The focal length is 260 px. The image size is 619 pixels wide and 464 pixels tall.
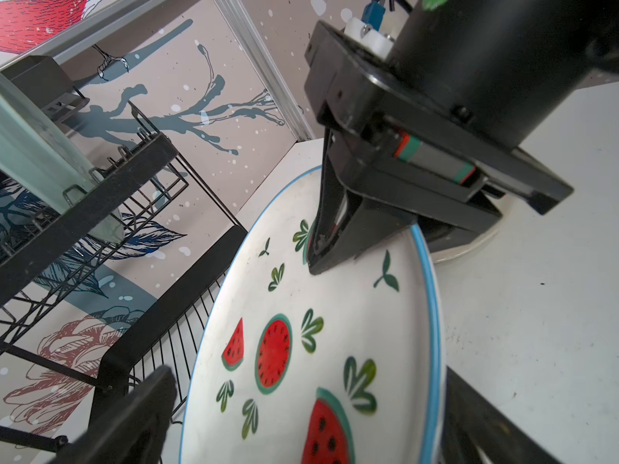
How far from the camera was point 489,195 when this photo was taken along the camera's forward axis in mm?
103

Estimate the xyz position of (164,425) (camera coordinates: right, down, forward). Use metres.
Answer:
(-0.050, 0.062, 0.088)

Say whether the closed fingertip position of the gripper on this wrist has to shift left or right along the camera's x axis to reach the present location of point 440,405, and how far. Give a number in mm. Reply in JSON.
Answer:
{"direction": "right", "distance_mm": 41}

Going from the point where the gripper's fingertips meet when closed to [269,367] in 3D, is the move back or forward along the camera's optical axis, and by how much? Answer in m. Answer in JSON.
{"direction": "forward", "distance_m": 0.062}

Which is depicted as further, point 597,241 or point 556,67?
point 597,241

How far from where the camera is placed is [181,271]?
2.010 feet

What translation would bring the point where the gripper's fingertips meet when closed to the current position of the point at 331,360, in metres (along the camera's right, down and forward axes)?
(0.014, 0.005, 0.025)

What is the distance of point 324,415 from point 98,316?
23.53 inches

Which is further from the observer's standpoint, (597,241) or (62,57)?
(62,57)

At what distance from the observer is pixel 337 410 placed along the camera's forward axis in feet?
0.351

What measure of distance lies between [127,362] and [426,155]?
20.28 inches

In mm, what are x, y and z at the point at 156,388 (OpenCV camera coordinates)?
(-50, 48, 84)

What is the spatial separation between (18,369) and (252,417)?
577 mm

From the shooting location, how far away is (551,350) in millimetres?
202

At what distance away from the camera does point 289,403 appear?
133 mm

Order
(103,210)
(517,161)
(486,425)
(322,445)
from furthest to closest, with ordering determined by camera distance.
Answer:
(103,210) > (322,445) > (517,161) > (486,425)

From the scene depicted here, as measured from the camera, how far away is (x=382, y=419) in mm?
90

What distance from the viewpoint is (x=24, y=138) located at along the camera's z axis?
165 mm

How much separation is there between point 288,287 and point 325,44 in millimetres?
127

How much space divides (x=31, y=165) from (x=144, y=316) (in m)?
0.311

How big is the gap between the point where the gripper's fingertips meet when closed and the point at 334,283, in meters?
0.051

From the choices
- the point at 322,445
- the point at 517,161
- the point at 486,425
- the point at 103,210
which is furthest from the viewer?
the point at 103,210

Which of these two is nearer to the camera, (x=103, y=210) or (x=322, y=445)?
(x=322, y=445)

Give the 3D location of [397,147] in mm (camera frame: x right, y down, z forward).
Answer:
(24, -22, 73)

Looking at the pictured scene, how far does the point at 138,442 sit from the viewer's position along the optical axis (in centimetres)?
7.9

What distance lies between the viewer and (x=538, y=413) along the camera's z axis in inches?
7.31

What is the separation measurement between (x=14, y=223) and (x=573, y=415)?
0.728 metres
